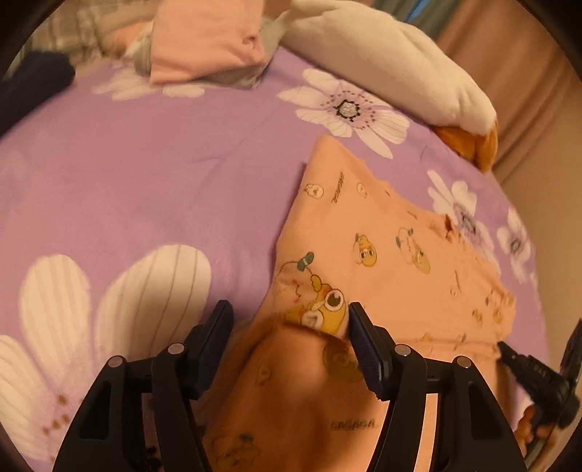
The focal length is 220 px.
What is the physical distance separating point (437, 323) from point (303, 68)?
0.461 m

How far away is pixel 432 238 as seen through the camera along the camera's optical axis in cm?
21.4

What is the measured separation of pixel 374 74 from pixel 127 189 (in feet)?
1.401

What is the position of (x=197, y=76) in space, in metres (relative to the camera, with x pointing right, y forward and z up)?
(-0.144, 0.249, 0.268)

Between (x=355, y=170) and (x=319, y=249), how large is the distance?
0.096 meters

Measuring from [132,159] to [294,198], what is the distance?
13.9cm

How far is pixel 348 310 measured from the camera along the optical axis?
109mm

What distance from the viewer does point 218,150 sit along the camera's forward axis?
0.176 metres

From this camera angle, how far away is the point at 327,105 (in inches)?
13.30

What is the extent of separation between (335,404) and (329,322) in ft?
0.151

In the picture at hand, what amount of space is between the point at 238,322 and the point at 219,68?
1.164 feet

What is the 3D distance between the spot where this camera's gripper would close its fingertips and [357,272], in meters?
0.050

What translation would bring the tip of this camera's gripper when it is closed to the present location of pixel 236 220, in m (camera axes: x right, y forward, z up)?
(-0.034, 0.010, 0.053)

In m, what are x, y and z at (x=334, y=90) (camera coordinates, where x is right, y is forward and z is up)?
(0.082, 0.334, 0.296)

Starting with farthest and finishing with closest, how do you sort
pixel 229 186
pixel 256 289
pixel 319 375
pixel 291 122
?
1. pixel 291 122
2. pixel 229 186
3. pixel 256 289
4. pixel 319 375

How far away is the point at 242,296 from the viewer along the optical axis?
0.114 metres

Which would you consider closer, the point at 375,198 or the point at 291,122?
the point at 375,198

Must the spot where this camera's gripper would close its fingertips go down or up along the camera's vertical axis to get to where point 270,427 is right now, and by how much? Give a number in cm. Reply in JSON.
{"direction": "down", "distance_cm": 4.8}

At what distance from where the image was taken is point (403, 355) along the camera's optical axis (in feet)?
0.235

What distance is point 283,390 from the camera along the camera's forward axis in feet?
0.296

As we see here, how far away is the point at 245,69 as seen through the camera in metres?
0.264

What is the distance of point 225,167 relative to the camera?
16.6cm

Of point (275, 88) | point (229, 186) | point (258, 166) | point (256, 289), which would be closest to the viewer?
point (256, 289)

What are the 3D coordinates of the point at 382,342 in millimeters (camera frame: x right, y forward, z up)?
(39, 83, -39)

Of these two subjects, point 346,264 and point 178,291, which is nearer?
point 178,291

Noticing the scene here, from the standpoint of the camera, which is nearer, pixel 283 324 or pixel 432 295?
pixel 283 324

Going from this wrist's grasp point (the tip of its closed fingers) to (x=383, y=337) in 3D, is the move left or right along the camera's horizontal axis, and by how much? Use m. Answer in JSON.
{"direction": "right", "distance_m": 0.041}
